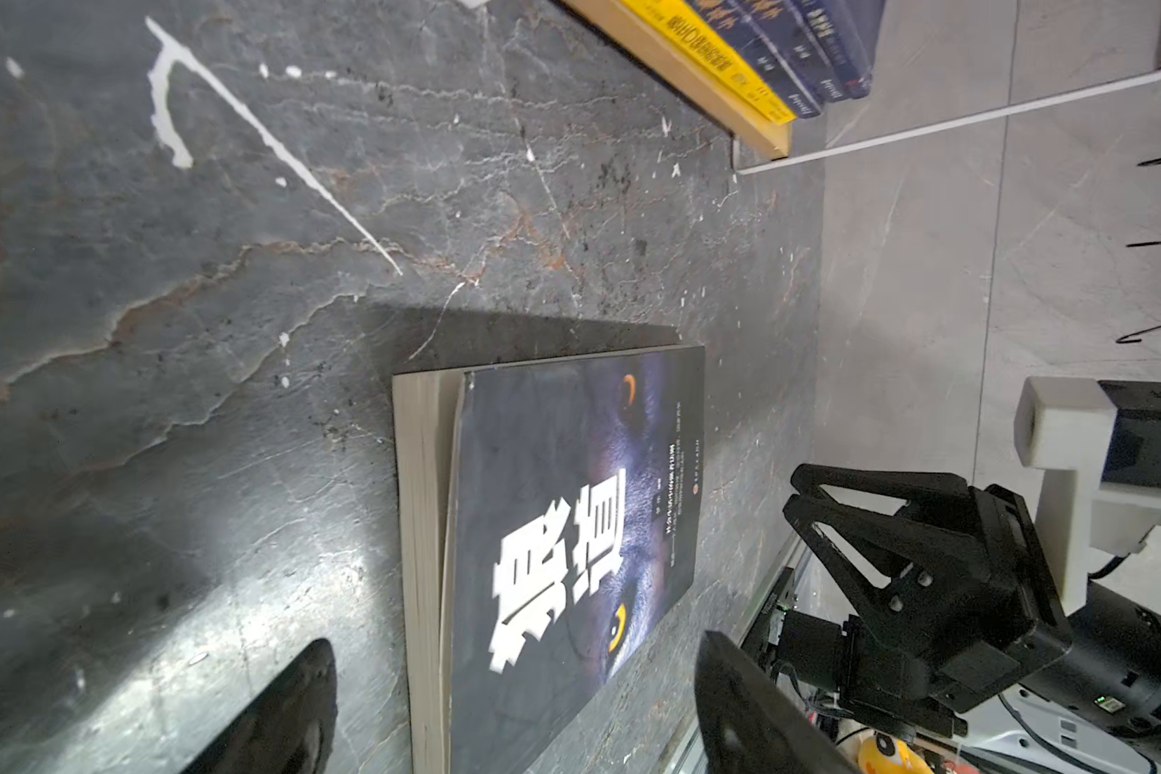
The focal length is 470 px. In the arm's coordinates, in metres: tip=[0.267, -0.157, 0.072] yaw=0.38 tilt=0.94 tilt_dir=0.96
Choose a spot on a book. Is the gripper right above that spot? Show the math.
Book: pixel (550, 457)
Going straight down, the gripper lands at: (363, 591)
Gap right in the picture ≈ 0.059 m
Gap up in the picture ≈ 0.032 m
Picture right, in the arm's axes = (cos(yaw), sin(yaw)) = (cos(0.38), sin(0.38)) = (0.929, 0.371)
Picture up, in the arm's axes = (-sin(yaw), cos(yaw)) = (-0.371, 0.929)
Move = gap right × picture right + gap up × picture up = 0.059 × (0.929, 0.371) + 0.032 × (-0.371, 0.929) = (0.043, 0.052) m
Goal = tip + move = (0.267, -0.157) + (0.043, 0.052) = (0.310, -0.105) m
Length of the move = √(0.043² + 0.052²) = 0.067 m
Lined up (within 0.02 m)? 0.067 ≥ 0.02, so no
